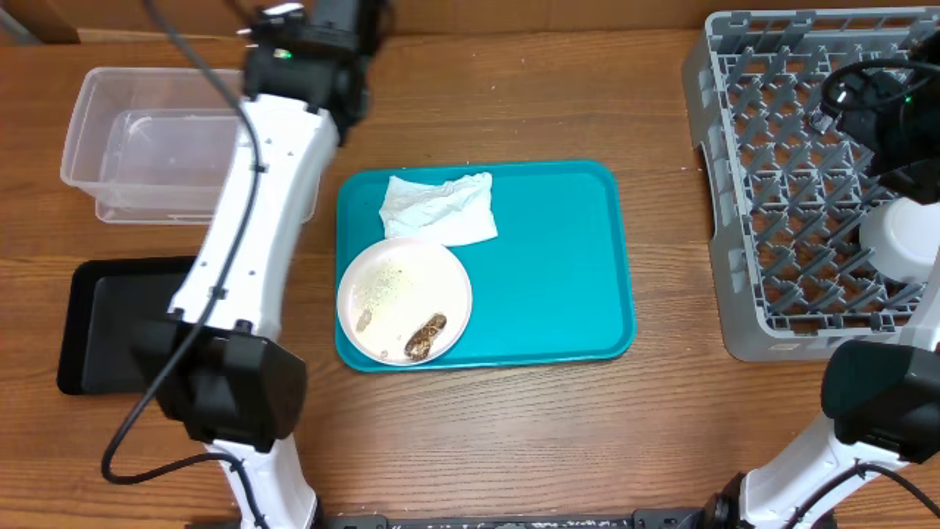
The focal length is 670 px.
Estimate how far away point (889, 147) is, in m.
0.600
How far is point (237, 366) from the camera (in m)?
0.438
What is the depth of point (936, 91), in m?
0.530
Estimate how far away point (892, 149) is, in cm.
59.9
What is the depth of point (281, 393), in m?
0.483
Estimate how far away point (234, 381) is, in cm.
44.9
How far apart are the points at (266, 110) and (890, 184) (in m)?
0.607
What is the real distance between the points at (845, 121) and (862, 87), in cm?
3.8
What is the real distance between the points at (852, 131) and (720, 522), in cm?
41.0
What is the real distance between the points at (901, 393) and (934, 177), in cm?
27.0
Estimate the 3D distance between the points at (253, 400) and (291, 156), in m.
0.175
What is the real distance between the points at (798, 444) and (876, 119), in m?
0.302
